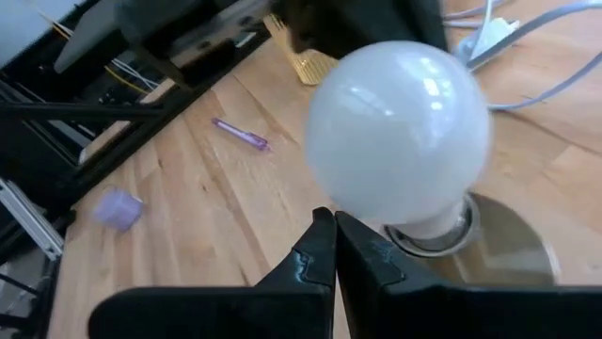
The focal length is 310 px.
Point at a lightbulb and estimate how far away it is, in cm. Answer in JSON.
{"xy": [398, 134], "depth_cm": 9.1}
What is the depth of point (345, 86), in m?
0.100
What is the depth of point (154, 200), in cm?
40.3
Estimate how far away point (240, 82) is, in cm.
48.0
